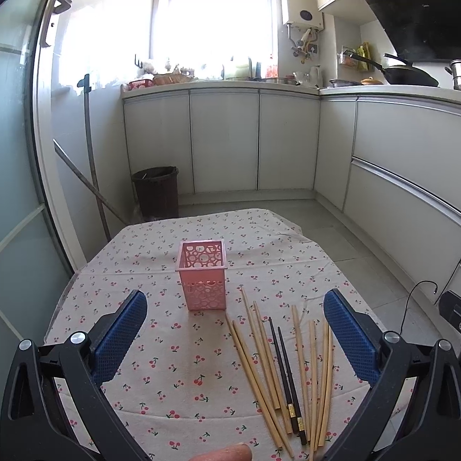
The pink perforated basket located at (x=201, y=260) measures 6.7 centimetres across.
At full length, the pink perforated basket located at (x=201, y=260) measures close to 12.0 centimetres.
